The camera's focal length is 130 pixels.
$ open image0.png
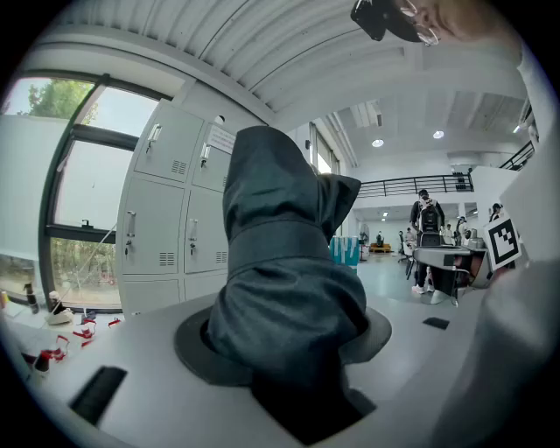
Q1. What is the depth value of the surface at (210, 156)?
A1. 0.66 m

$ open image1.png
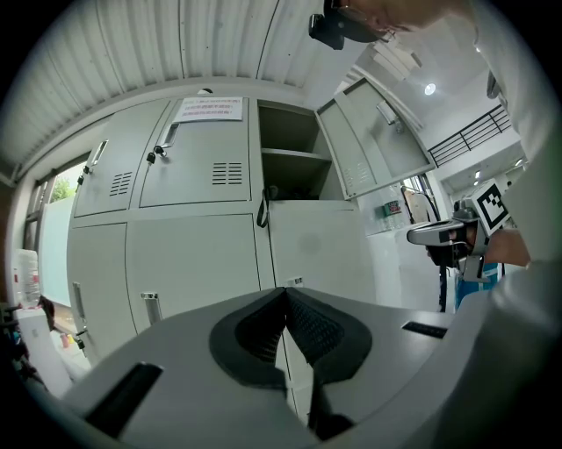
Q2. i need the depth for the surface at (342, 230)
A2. 0.33 m

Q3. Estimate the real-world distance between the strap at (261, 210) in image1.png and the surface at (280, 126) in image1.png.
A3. 0.44 m

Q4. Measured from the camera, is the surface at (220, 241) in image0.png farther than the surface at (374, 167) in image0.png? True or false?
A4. false

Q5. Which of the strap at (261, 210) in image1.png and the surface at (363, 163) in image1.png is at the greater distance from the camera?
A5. the surface at (363, 163) in image1.png

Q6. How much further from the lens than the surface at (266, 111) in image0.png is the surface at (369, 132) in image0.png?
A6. 2.34 m

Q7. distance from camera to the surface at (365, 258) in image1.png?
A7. 0.34 m

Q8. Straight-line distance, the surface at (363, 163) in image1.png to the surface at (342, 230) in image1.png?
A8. 0.21 m

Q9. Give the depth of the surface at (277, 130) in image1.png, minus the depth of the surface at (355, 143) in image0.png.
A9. -4.05 m

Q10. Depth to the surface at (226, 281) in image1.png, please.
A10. 0.23 m

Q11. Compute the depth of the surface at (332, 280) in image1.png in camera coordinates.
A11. 0.29 m

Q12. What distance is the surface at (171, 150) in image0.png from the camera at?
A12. 0.49 m

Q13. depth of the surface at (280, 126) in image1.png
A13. 0.49 m

